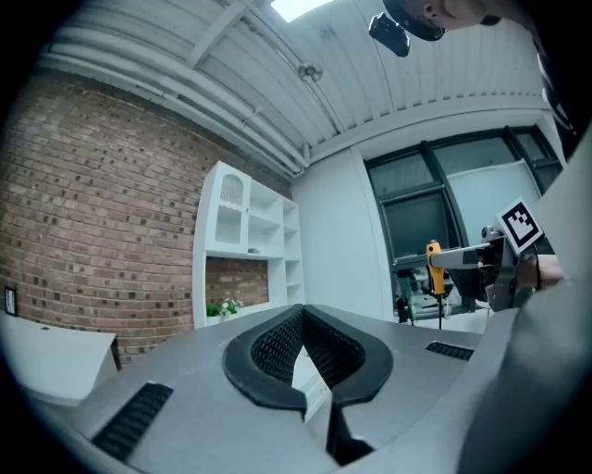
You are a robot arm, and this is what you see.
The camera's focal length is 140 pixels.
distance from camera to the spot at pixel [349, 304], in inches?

53.6 in.

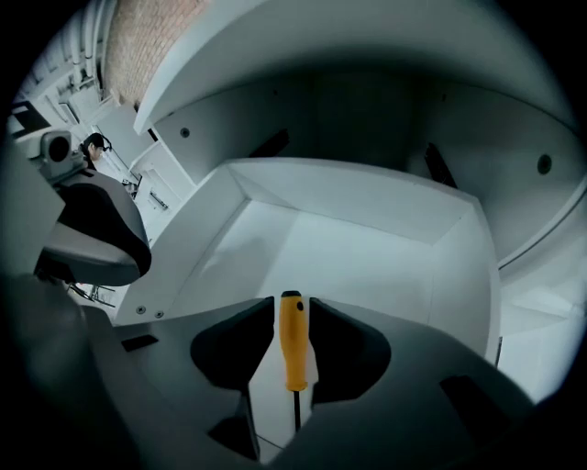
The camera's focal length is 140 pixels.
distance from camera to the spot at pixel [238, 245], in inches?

7.6 in.

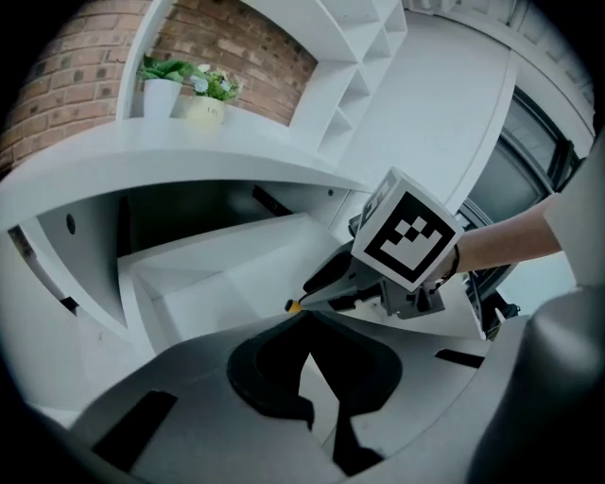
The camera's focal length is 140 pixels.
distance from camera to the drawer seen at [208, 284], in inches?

7.4 in.

